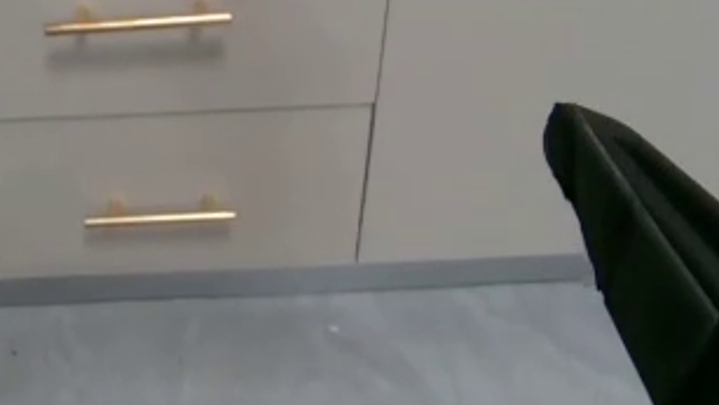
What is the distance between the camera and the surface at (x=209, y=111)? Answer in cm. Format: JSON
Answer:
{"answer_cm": 68.8}
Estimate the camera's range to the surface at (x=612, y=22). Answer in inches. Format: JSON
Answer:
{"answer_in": 27.8}
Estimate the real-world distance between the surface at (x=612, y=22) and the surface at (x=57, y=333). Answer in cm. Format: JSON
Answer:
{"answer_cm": 67.1}
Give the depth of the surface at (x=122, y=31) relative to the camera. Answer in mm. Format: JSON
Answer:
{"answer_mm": 597}
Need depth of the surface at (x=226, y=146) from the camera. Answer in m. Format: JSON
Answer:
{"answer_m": 0.722}
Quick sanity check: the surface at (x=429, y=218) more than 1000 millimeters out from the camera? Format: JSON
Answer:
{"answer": false}
